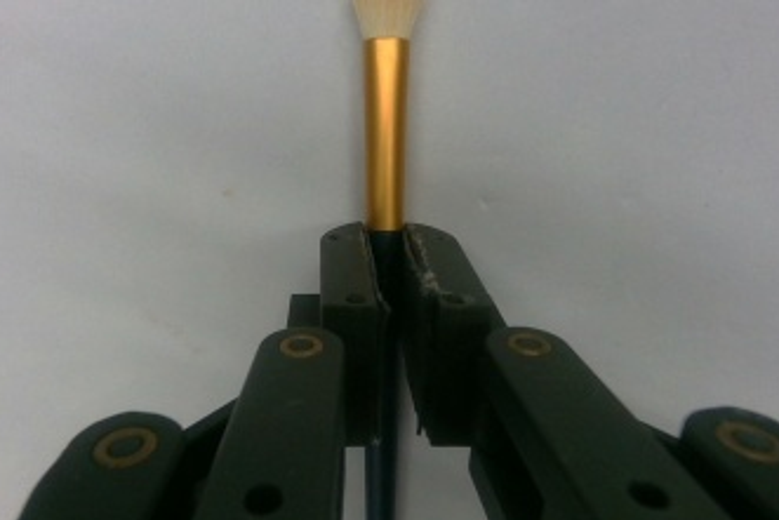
Query: How big is the gold ferrule seen at (384,48) along its longest side?
Result: That's around 34 millimeters.
Query: Estimate depth: the gold ferrule seen at (384,48).
Result: The depth is 91 millimeters.
